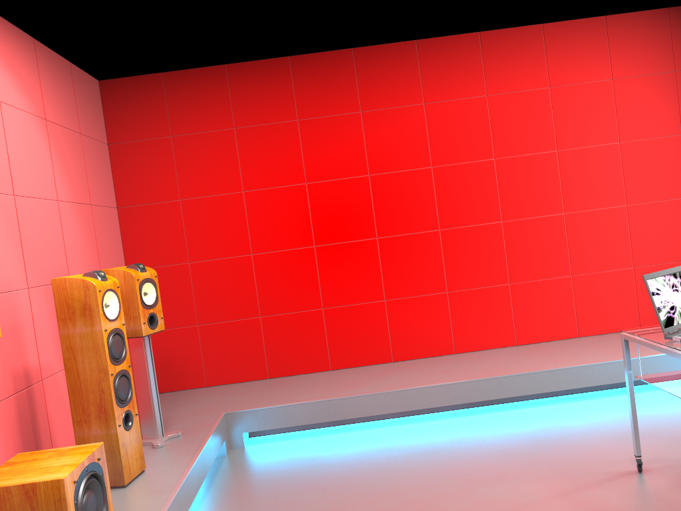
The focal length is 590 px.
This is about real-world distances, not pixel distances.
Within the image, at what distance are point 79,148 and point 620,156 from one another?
407cm

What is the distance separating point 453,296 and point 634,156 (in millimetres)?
1805

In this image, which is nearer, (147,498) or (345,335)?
(147,498)

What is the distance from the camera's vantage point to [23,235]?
125 inches

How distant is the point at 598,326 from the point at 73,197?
4017 mm

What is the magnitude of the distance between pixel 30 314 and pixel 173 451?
107cm

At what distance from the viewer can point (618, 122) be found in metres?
4.66

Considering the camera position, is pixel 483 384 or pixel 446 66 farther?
pixel 446 66

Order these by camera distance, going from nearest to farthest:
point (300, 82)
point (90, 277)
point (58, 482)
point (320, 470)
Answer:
point (58, 482) < point (90, 277) < point (320, 470) < point (300, 82)

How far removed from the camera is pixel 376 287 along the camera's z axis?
4.68 m

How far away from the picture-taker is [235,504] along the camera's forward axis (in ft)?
10.1

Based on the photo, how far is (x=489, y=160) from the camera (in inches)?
184

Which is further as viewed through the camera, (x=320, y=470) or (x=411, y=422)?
(x=411, y=422)

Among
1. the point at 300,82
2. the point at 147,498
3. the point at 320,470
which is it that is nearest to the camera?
the point at 147,498

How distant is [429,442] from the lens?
357 centimetres

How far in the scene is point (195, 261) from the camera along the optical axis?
4.65 meters

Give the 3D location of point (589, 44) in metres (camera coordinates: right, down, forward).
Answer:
(1.96, -1.66, 4.64)

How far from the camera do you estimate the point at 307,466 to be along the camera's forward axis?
3.46m

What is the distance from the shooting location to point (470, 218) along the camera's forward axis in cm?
468

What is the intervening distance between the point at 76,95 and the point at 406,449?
325 centimetres

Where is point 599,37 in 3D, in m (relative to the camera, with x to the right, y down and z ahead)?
(2.04, -1.71, 4.64)

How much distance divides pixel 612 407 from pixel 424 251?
1.73m

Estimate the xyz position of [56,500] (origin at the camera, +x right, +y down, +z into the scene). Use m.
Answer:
(-0.99, 0.85, 2.05)
